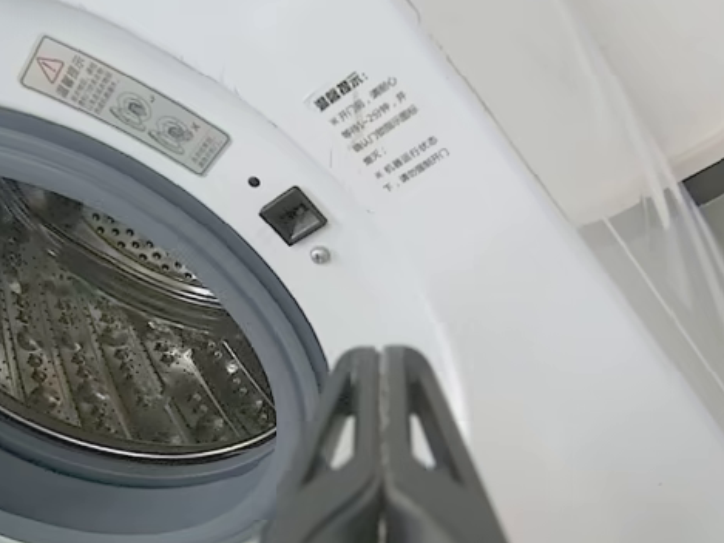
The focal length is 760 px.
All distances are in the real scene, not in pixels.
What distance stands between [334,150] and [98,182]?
11.6 cm

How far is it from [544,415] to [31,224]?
666mm

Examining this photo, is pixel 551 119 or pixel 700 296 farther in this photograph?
pixel 700 296

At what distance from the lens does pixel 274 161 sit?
0.321 m

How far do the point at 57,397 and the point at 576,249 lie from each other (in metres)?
0.603

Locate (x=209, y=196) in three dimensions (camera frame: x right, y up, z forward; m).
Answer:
(-0.068, 0.033, 0.337)

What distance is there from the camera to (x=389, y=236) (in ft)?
1.021

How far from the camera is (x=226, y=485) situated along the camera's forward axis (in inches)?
20.73

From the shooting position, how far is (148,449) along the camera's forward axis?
24.00 inches

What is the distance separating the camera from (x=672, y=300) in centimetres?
41.5

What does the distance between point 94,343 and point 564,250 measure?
2.077ft

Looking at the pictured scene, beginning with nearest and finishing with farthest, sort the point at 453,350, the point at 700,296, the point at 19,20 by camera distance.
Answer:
the point at 19,20 < the point at 453,350 < the point at 700,296

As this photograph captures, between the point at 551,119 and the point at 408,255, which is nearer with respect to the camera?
the point at 408,255

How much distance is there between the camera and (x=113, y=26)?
0.276 meters

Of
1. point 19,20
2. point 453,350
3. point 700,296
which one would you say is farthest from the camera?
point 700,296

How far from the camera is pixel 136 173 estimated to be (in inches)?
13.30

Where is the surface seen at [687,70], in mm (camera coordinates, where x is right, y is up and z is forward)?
(364, 226, 857)

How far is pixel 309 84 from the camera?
0.277 meters

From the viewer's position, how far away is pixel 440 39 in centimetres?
27.1

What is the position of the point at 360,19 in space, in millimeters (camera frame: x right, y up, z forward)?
(-1, 85, 262)

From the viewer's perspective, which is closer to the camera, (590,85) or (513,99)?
(513,99)

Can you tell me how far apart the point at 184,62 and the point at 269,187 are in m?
0.069

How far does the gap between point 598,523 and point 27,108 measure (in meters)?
0.350
